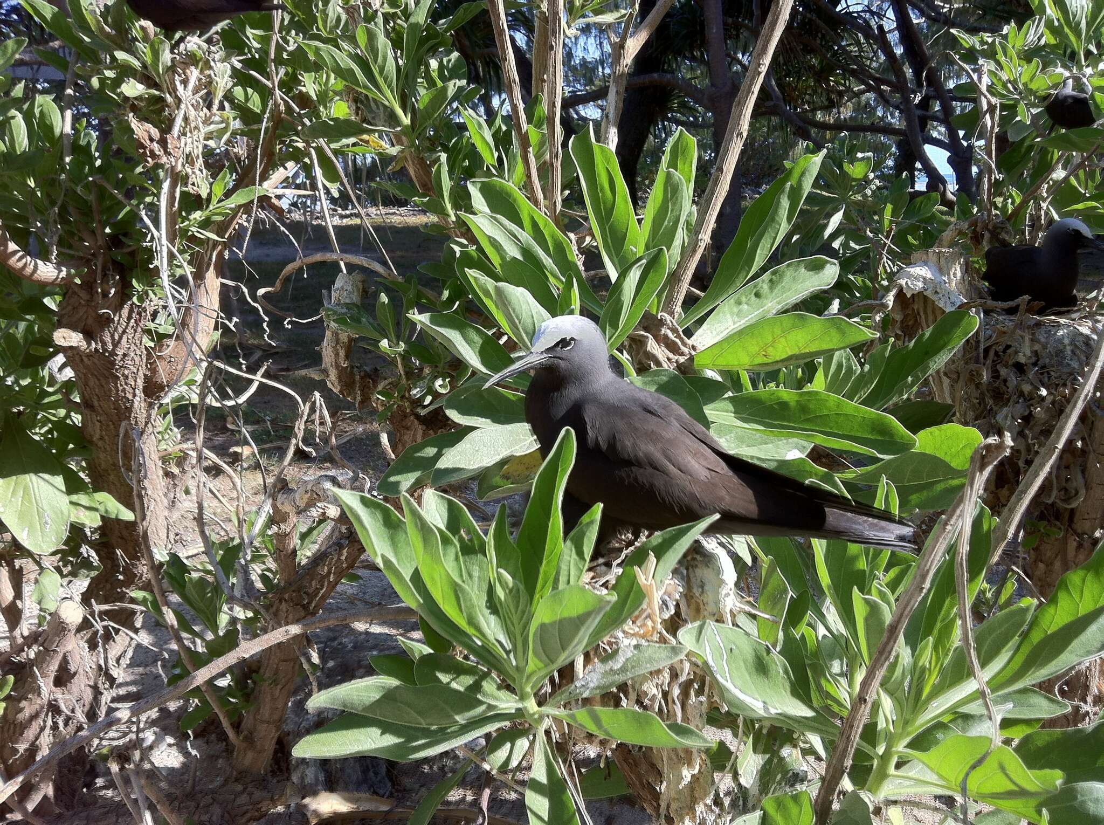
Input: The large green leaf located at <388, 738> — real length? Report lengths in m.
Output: 0.131 meters
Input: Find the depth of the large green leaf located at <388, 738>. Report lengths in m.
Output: 0.649 meters
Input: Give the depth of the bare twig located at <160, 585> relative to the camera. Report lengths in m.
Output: 0.917 meters
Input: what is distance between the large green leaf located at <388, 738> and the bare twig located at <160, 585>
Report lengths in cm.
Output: 35.8 centimeters
